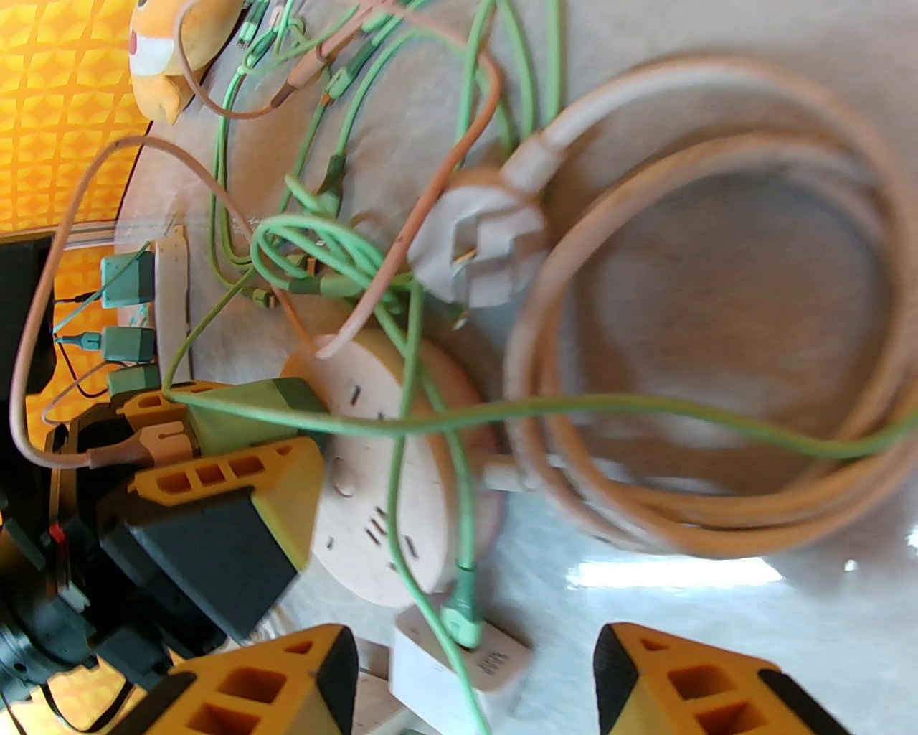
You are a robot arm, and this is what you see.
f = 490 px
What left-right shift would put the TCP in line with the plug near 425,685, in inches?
Just about 0.6 inches left.
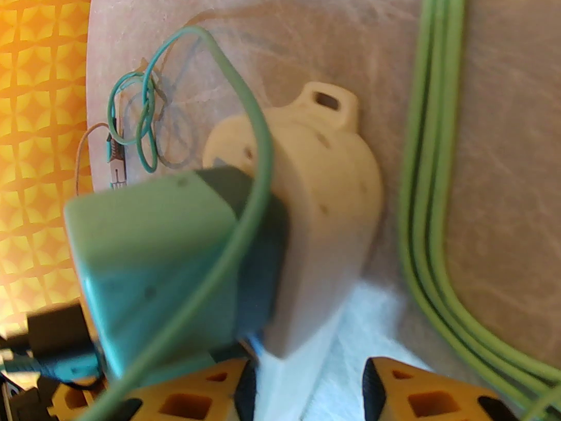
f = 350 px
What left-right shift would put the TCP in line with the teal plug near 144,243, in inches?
Just about 1.3 inches left.
